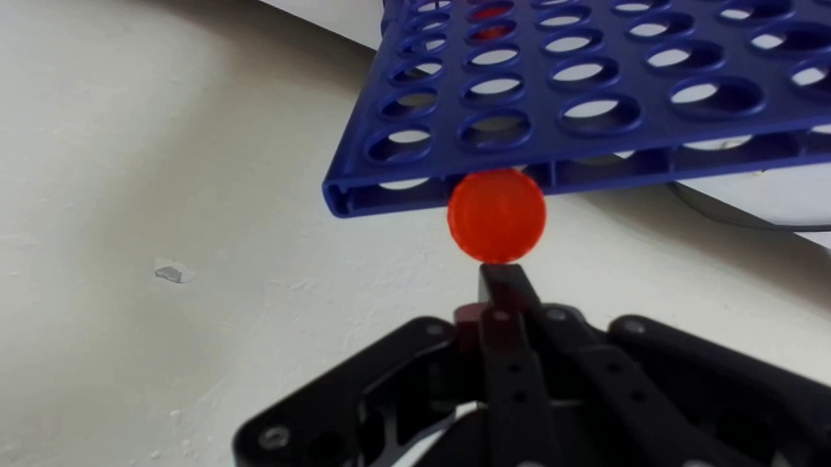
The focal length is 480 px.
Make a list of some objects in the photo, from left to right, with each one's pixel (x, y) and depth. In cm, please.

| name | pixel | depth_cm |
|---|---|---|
| orange cap | [498, 216] | 15.0 |
| blue plastic rack | [579, 95] | 17.0 |

